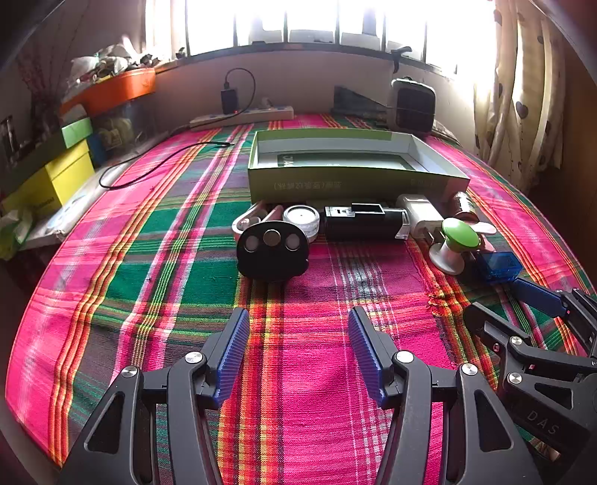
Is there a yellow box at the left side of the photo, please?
Yes, there is.
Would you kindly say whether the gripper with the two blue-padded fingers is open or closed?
It is open.
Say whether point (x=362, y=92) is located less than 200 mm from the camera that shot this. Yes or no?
No
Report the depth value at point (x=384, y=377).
67 mm
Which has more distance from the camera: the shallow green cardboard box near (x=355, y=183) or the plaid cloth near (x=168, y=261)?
The shallow green cardboard box
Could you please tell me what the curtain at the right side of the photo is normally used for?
It is normally used to cover a window and block light or give privacy.
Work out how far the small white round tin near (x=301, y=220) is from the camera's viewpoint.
163 mm
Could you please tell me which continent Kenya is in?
Africa
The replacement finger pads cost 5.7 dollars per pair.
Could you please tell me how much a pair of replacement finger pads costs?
5.7 dollars
